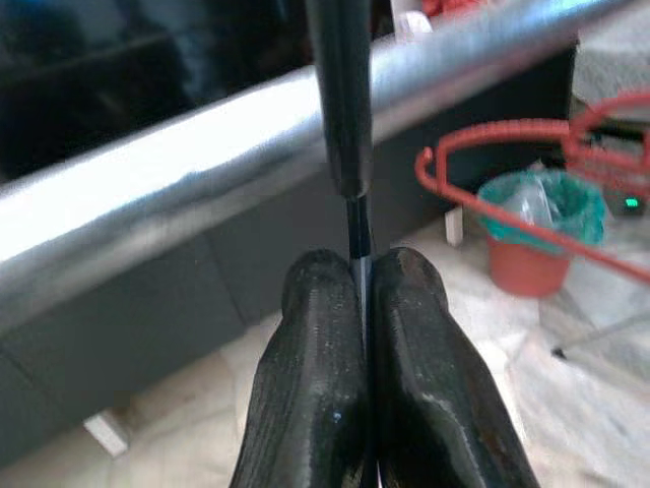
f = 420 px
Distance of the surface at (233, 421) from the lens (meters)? 0.954m
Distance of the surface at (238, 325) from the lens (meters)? 0.874m
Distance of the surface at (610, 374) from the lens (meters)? 0.866m
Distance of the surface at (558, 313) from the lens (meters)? 1.017m
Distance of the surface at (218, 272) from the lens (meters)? 0.812m
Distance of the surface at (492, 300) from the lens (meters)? 1.099m
